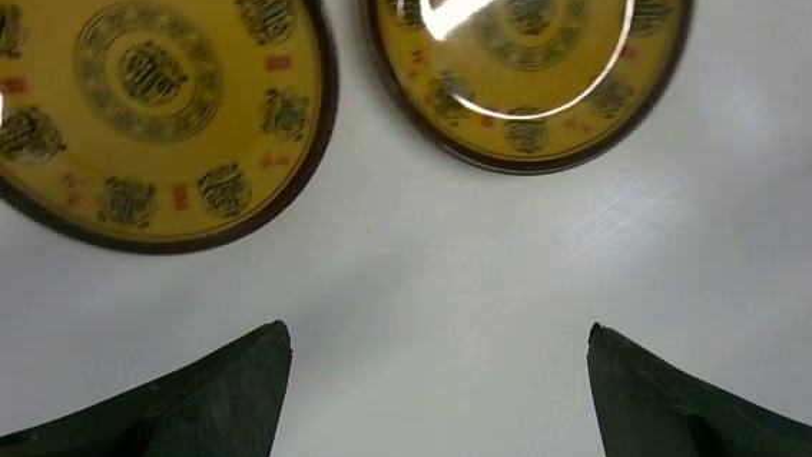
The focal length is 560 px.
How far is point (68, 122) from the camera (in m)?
0.23
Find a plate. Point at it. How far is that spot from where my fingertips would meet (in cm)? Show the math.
Where the fingertips would meet: pixel (438, 338), depth ≈ 14.9 cm
Plate: pixel (526, 42), depth ≈ 25.6 cm
Ahead = object depth - fingertip depth = 25.6 - 14.9 = 10.7 cm
Right of the fingertips ≈ 3.5 cm
Down from the fingertips ≈ -12.2 cm
Distance = sqrt(ahead^2 + right^2 + down^2) = sqrt(10.7^2 + 3.5^2 + (-12.2)^2) = 16.6 cm
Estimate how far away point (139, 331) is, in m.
0.26
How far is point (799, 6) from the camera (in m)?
0.28
